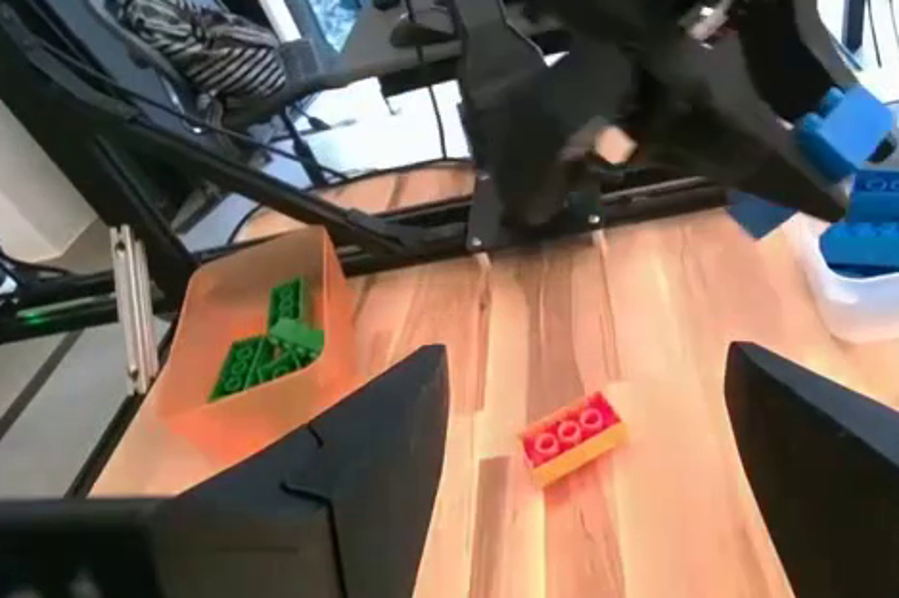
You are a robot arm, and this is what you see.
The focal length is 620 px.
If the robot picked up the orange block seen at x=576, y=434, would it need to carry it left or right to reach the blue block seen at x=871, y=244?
right
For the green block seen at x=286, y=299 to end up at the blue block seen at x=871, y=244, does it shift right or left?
right
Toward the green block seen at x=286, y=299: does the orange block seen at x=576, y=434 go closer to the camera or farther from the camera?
farther
